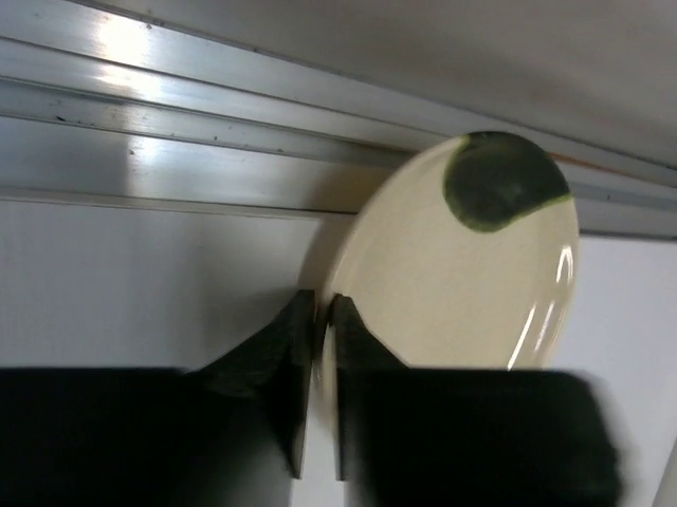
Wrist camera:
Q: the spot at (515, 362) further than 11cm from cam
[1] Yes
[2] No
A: 1
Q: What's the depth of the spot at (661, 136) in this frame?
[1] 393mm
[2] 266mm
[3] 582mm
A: 2
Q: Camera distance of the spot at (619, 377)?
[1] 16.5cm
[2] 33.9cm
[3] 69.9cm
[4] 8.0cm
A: 2
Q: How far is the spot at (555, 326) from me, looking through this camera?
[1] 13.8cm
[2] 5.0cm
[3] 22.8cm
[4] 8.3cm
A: 3
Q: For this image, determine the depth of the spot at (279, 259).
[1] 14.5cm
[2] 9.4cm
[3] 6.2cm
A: 1
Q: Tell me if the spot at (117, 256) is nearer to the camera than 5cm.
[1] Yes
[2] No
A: 2
